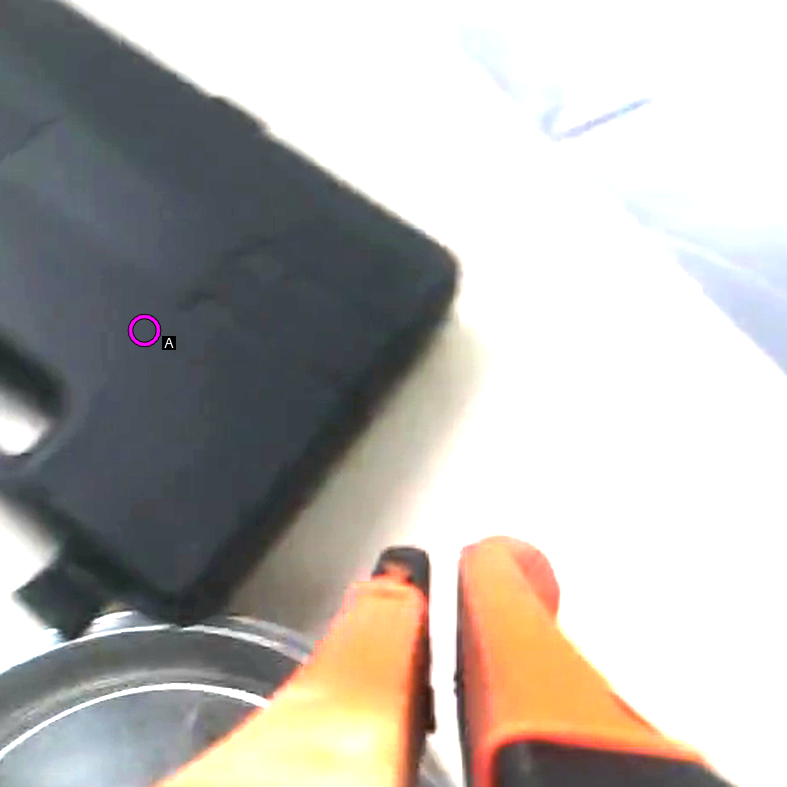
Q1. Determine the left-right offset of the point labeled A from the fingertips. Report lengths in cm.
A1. 12.2 cm to the left, more or less.

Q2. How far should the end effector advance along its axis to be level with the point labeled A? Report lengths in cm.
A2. Around 23.5 cm to go.

